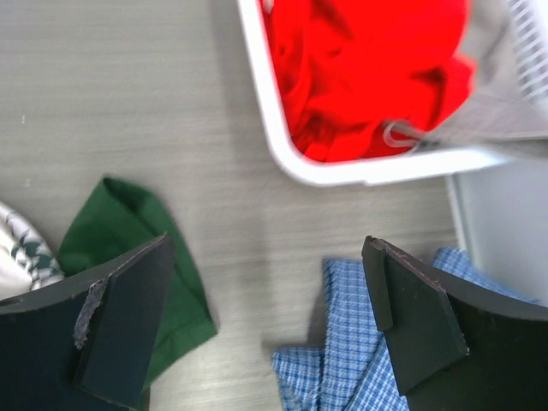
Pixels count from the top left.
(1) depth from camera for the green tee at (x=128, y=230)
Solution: about 11.3 inches
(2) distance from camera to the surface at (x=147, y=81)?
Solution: about 13.4 inches
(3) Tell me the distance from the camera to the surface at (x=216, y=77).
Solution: about 13.8 inches
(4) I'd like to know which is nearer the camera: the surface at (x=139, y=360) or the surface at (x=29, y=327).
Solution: the surface at (x=29, y=327)
